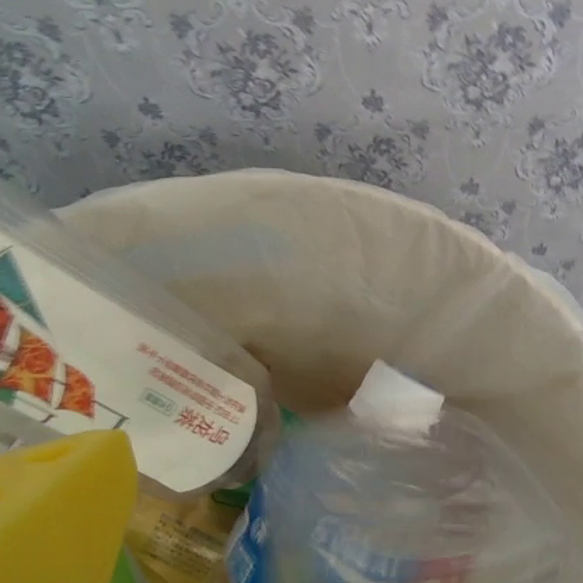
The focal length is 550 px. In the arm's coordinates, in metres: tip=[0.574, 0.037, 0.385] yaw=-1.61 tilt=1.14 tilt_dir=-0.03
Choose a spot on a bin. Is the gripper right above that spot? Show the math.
Bin: at (502, 290)
Where the gripper would land: (383, 575)
Error right in the picture ≈ 0.044 m
Error up in the picture ≈ 0.083 m
Picture right, in the arm's axes = (cos(yaw), sin(yaw)) = (cos(-1.61), sin(-1.61)) = (-0.039, -0.999)
Picture up, in the arm's axes = (-sin(yaw), cos(yaw)) = (0.999, -0.039)
Move = error right × picture right + error up × picture up = 0.044 × (-0.039, -0.999) + 0.083 × (0.999, -0.039) = (0.081, -0.047) m
Goal = tip + move = (0.574, 0.037) + (0.081, -0.047) = (0.655, -0.010) m
Length of the move = √(0.081² + (-0.047)²) = 0.094 m
Lined up (within 0.02 m)? 0.094 ≥ 0.02, so no
